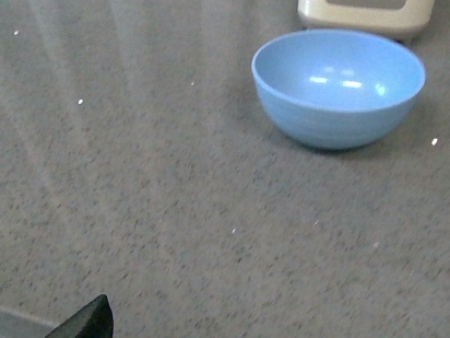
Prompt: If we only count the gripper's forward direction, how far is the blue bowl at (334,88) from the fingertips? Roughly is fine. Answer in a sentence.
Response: Looking down the gripper's axis, the fingertips are behind the blue bowl at (334,88) by 32 centimeters.

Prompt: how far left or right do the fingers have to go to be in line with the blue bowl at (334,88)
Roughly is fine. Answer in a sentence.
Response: The left-right offset of the blue bowl at (334,88) with respect to the end effector is 7 centimeters to the right.

